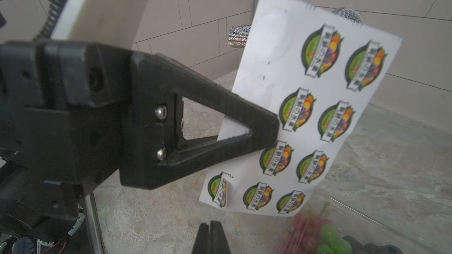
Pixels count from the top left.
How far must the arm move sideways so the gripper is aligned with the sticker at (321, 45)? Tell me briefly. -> Should be 2.2 inches right.
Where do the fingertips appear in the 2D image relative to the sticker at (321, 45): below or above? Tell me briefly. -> The fingertips appear below the sticker at (321, 45) in the 2D image.
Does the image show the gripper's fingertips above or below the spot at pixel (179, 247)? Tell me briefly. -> The gripper's fingertips appear above the spot at pixel (179, 247) in the image.
